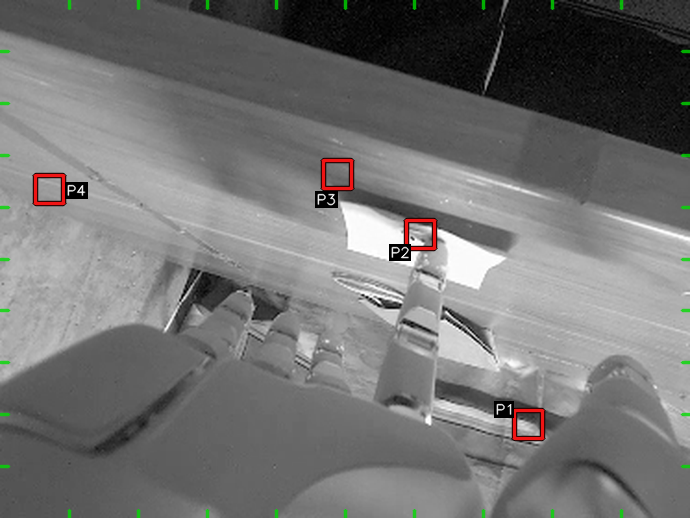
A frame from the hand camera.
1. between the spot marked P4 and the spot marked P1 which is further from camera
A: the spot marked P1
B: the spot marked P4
A
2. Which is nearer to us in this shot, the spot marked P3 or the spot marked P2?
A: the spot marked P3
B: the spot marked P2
A
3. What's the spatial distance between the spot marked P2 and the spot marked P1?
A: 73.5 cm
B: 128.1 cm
A
